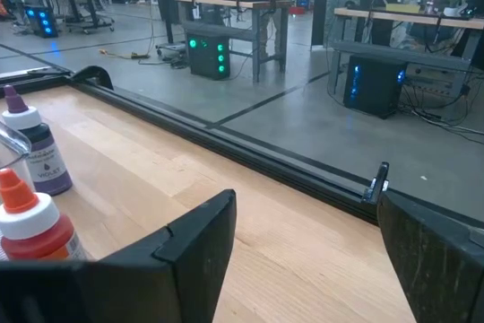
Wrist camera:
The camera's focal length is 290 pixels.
Looking at the image, the purple bottle at pixel (45, 164) is positioned relative to the red bottle at pixel (37, 229) in this vertical direction: up.
Pushing the purple bottle at pixel (45, 164) to the red bottle at pixel (37, 229) moves it, in depth from the camera, closer
From the jaws, the red bottle at pixel (37, 229) is off to the left as seen in the photo.
Direction to move the gripper sideways, away from the purple bottle at pixel (45, 164): right.
